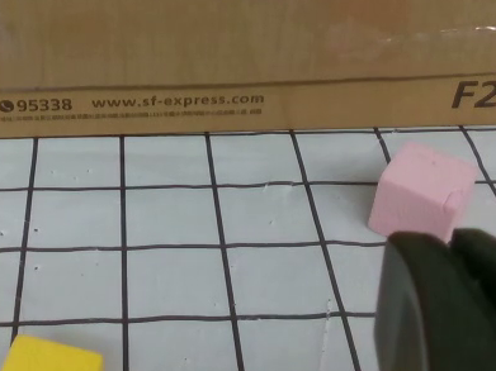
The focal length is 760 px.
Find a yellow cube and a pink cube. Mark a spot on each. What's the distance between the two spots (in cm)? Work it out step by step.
Yellow cube: at (51, 365), depth ≈ 28.7 cm
Pink cube: at (423, 191), depth ≈ 35.5 cm
Gap across the image ≈ 17.3 cm
Depth gap = 35.5 − 28.7 = 6.8 cm
Straight-line distance = √(gap across the image² + depth gap²) = √(17.3² + 6.8²) = 18.6 cm
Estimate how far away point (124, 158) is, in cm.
42.3
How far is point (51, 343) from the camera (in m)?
0.29
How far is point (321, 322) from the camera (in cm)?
34.1
